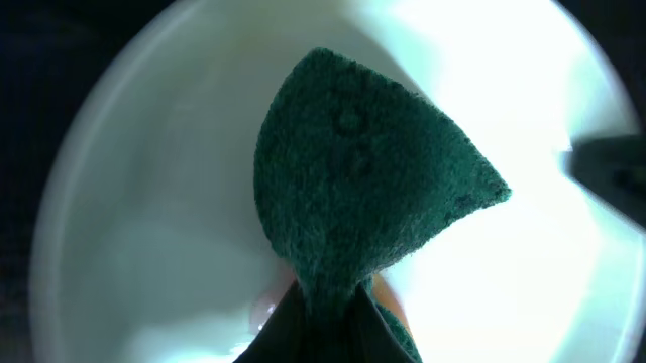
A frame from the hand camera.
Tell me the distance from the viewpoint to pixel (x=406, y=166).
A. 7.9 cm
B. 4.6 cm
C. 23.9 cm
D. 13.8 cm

A

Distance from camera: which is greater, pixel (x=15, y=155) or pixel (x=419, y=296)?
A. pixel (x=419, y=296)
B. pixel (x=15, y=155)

A

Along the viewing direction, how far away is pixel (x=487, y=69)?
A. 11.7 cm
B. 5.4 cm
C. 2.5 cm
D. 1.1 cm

A

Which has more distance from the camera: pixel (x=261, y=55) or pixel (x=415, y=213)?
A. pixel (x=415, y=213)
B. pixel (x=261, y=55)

B

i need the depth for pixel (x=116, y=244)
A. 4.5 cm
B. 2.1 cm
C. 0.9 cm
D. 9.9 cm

D

